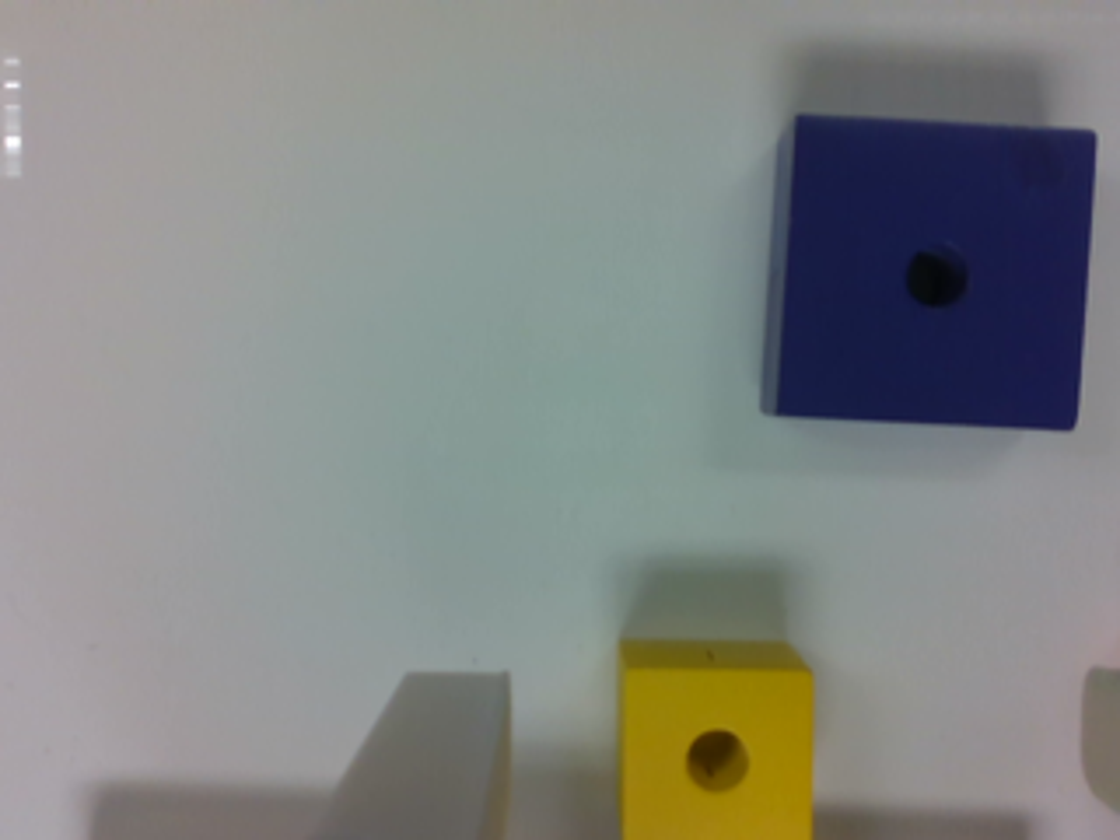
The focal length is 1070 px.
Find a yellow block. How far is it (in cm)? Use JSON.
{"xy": [719, 712], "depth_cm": 28.6}
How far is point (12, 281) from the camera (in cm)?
31.0
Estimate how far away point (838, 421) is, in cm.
31.3
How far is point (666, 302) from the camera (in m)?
0.311
